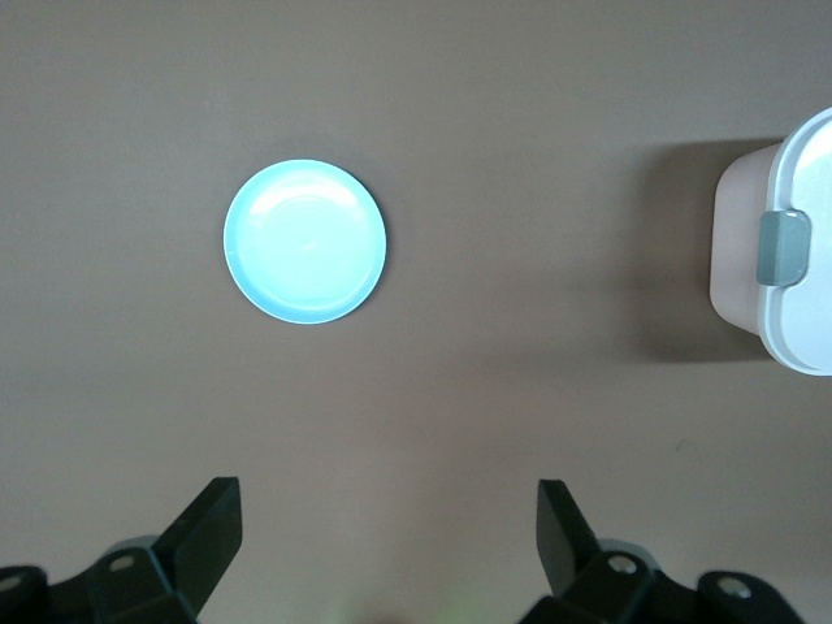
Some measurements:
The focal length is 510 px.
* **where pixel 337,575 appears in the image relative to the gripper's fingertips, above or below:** below
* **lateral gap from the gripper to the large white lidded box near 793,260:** 0.334 m to the right
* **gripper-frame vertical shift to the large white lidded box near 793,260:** 0.088 m up
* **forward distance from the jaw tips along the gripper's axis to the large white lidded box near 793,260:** 0.278 m
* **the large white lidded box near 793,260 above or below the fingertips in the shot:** above
